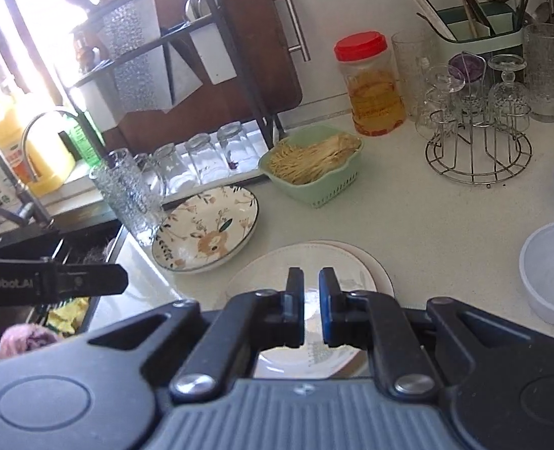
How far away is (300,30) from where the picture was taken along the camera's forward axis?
56.7 centimetres

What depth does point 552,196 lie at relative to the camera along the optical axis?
15.27 inches

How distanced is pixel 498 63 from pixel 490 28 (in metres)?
0.12

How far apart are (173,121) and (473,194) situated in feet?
1.72

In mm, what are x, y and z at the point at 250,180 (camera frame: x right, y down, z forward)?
(-46, -77, 642)

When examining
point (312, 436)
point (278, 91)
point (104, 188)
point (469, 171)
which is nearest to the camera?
point (312, 436)

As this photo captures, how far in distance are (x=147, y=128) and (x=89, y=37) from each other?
0.22m

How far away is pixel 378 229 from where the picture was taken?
471 mm

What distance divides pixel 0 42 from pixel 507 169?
1171mm

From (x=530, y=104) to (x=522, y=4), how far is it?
180mm

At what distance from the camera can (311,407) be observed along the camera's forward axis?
0.174ft

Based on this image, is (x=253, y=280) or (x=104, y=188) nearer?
(x=253, y=280)

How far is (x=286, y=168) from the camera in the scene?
55.6 centimetres

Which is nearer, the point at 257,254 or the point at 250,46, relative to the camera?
the point at 257,254

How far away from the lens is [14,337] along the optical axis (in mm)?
491

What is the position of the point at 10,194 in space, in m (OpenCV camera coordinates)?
(-0.840, -0.069, 0.953)

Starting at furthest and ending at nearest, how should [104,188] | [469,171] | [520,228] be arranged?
[104,188] → [469,171] → [520,228]

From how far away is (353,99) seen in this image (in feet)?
2.00

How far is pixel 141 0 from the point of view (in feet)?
1.43

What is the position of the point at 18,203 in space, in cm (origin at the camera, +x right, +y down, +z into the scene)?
(-65.6, -3.3, 78.1)

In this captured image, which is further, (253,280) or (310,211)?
(310,211)

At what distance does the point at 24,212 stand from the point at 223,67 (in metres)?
0.63

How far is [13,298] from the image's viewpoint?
13.0cm
